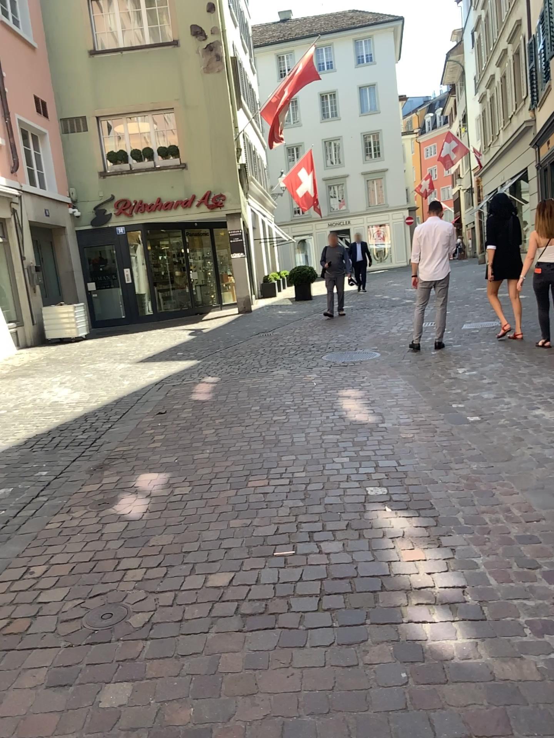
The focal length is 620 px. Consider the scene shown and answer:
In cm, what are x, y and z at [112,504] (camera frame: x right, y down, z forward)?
(-94, 78, 351)

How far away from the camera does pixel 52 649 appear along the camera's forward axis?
2.19 metres

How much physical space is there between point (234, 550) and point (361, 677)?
1.02 meters

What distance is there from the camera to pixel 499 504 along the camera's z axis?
10.00 ft

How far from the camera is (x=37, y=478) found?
412 centimetres

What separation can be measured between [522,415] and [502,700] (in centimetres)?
309

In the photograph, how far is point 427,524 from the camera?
2.86 meters

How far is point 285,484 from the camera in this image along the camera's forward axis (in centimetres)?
354

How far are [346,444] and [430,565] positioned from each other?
5.63 ft

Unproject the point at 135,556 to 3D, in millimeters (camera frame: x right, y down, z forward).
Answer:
(-652, 868, 2830)

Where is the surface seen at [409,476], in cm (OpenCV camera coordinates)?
(75, 62, 351)

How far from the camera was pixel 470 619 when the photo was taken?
6.93 feet

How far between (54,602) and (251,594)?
0.81m

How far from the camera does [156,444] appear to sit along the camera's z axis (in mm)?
4613

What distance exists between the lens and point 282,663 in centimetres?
196

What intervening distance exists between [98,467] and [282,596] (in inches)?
88.9

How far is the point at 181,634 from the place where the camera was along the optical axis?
218 cm
